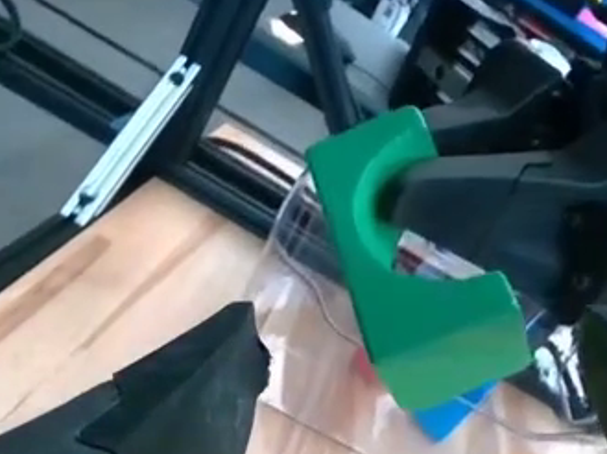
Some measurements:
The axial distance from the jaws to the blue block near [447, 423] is 26.9 cm.
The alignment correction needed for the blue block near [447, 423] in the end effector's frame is 4.2 cm right and 23.8 cm down.
